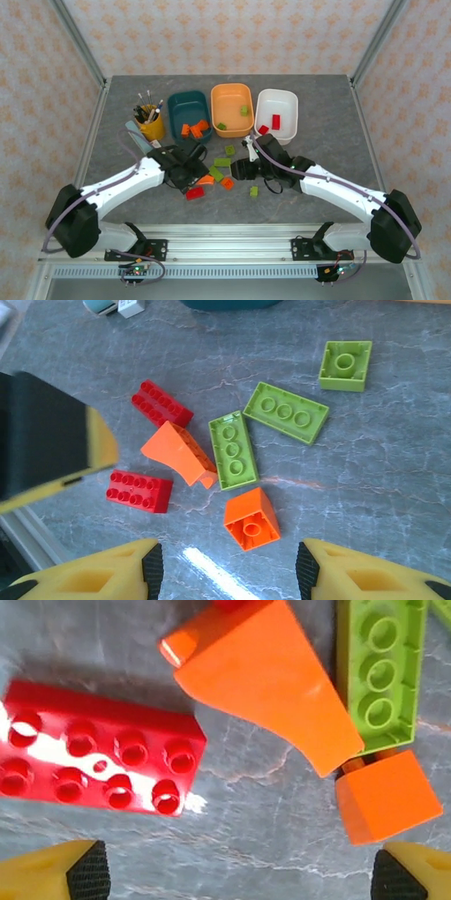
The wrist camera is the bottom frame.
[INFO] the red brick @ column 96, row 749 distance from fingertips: 6.4 cm.
